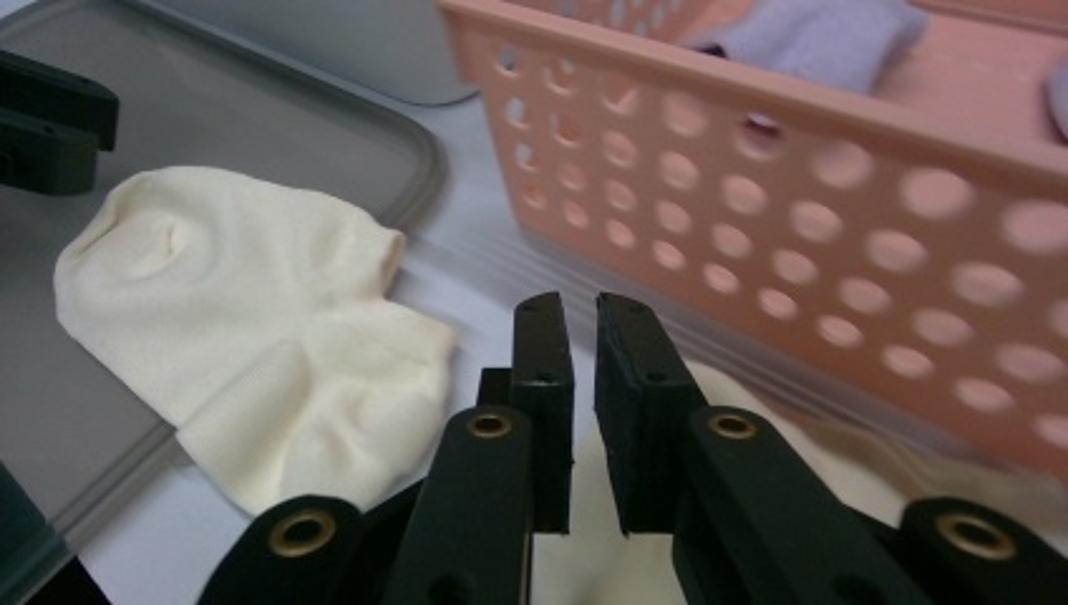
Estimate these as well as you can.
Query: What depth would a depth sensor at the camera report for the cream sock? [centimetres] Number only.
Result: 15.7
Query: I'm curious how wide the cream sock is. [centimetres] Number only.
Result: 8.0
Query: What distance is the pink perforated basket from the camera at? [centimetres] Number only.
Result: 12.0
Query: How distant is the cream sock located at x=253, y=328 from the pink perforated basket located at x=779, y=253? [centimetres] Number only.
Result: 14.1
